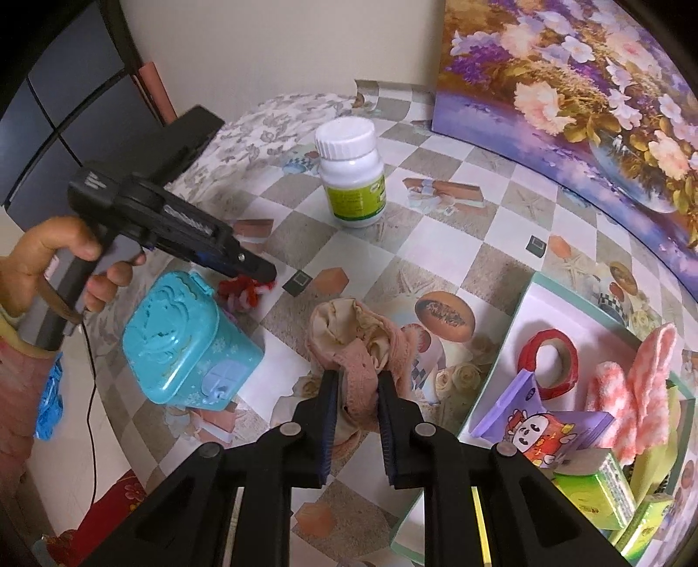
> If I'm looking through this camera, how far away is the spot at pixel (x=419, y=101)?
roughly 34.0 cm
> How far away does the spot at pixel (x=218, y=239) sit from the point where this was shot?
roughly 14.3 cm
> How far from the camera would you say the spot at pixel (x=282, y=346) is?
roughly 21.7 cm
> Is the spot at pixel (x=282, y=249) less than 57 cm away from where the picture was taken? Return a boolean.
true
